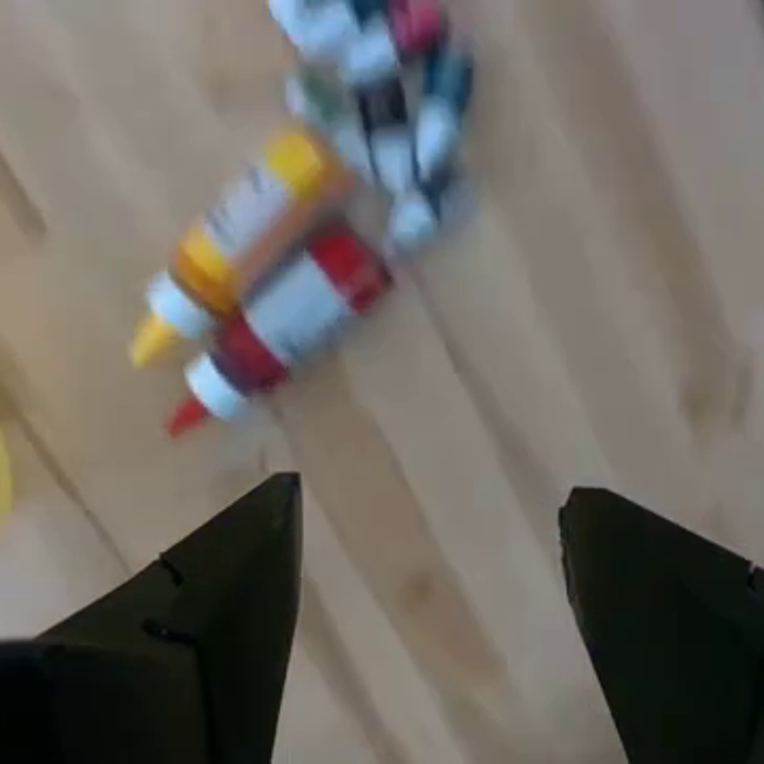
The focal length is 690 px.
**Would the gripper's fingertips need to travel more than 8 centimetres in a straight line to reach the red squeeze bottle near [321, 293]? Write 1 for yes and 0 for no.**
1

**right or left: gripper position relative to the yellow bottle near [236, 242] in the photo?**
Right

